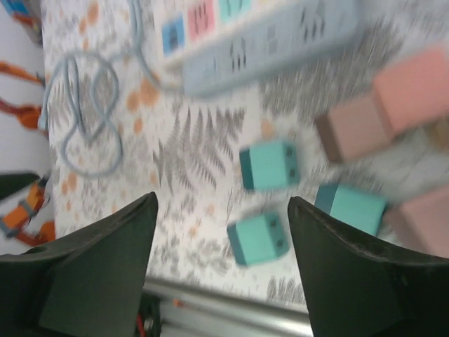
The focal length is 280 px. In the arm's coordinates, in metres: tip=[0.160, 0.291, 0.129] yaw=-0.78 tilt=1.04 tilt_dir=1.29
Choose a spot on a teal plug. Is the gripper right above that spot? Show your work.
Teal plug: pixel (257, 238)
Where the gripper would land: (310, 188)
Error right in the image ≈ -0.036 m
Error up in the image ≈ -0.044 m
Image right, in the arm's axes = (cos(yaw), sin(yaw)) = (cos(-0.78), sin(-0.78)) = (0.711, -0.703)
Image up, in the arm's axes = (-sin(yaw), cos(yaw)) = (0.703, 0.711)
Move = error right · image right + error up · image up = -0.036 · (0.711, -0.703) + (-0.044) · (0.703, 0.711) = (-0.057, -0.006) m
New position = tip + move = (0.160, 0.291) + (-0.057, -0.006) = (0.103, 0.285) m
Length of the move = √((-0.057)² + (-0.006)²) = 0.057 m
Lined up (within 0.02 m)? 0.057 ≥ 0.02, so no
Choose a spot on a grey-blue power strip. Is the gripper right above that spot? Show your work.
Grey-blue power strip: pixel (307, 29)
Where the gripper would land: (310, 188)
Error right in the image ≈ 0.011 m
Error up in the image ≈ 0.124 m
Image right, in the arm's axes = (cos(yaw), sin(yaw)) = (cos(-0.78), sin(-0.78)) = (0.711, -0.703)
Image up, in the arm's axes = (-sin(yaw), cos(yaw)) = (0.703, 0.711)
Move = error right · image right + error up · image up = 0.011 · (0.711, -0.703) + 0.124 · (0.703, 0.711) = (0.095, 0.080) m
New position = tip + move = (0.160, 0.291) + (0.095, 0.080) = (0.255, 0.371) m
Length of the move = √(0.095² + 0.080²) = 0.124 m
Lined up (within 0.02 m)? 0.124 ≥ 0.02, so no
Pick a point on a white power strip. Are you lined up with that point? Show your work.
White power strip: pixel (226, 43)
Where the gripper would land: (310, 188)
Error right in the image ≈ -0.069 m
Error up in the image ≈ 0.135 m
Image right, in the arm's axes = (cos(yaw), sin(yaw)) = (cos(-0.78), sin(-0.78)) = (0.711, -0.703)
Image up, in the arm's axes = (-sin(yaw), cos(yaw)) = (0.703, 0.711)
Move = error right · image right + error up · image up = -0.069 · (0.711, -0.703) + 0.135 · (0.703, 0.711) = (0.046, 0.144) m
New position = tip + move = (0.160, 0.291) + (0.046, 0.144) = (0.206, 0.435) m
Length of the move = √(0.046² + 0.144²) = 0.151 m
Lined up (within 0.02 m)? 0.151 ≥ 0.02, so no
